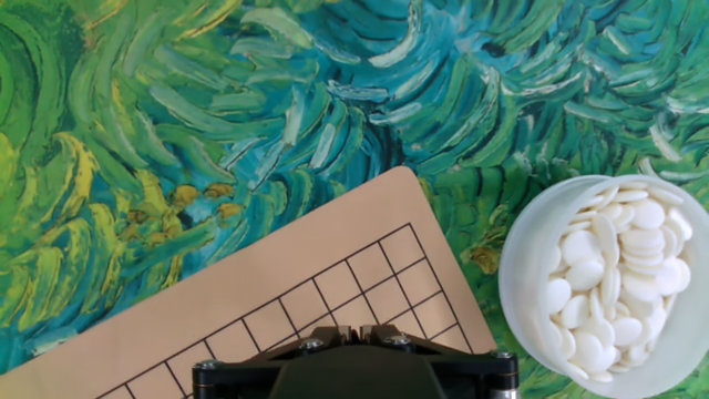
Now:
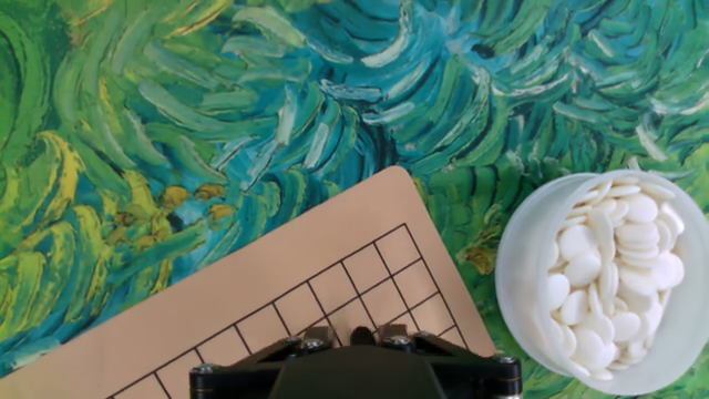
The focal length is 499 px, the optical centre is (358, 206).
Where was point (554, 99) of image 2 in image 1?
[565, 98]
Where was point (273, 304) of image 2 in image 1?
[278, 299]
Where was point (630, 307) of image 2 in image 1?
[632, 312]
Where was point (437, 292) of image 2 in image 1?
[440, 290]
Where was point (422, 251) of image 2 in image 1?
[426, 250]
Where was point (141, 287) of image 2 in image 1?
[152, 281]
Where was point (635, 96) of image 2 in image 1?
[650, 95]
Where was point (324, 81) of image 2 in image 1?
[331, 82]
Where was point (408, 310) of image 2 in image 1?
[410, 308]
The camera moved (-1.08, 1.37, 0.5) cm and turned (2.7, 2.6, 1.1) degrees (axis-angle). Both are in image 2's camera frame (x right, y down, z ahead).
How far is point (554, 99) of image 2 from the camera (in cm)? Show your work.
Match in image 1: (565, 98)
Lens distortion: small
With the camera's turn undone = (565, 98) rotated by (-2.7, -2.6, -1.1) degrees = (535, 120)
Disparity in y = 120 - 99 = 21 px
Pixels from centre = 120 - 206 = -86 px
Depth = (focal length × move down - pixels from centre × move ahead) / disparity = (499 × 1.37 - (-86) × 0.5) / 21 = (683.63 - (-43)) / 21 = 726.63 / 21 = 34.6 cm
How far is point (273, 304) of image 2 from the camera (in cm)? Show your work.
Match in image 1: (278, 299)
Lens distortion: small
With the camera's turn undone = (278, 299) rotated by (-2.7, -2.6, -1.1) degrees = (256, 326)
Disparity in y = 326 - 304 = 22 px
Pixels from centre = 326 - 206 = 120 px
Depth = (focal length × move down - pixels from centre × move ahead) / disparity = (499 × 1.37 - 120 × 0.5) / 22 = (683.63 - 60) / 22 = 623.63 / 22 = 28.3 cm
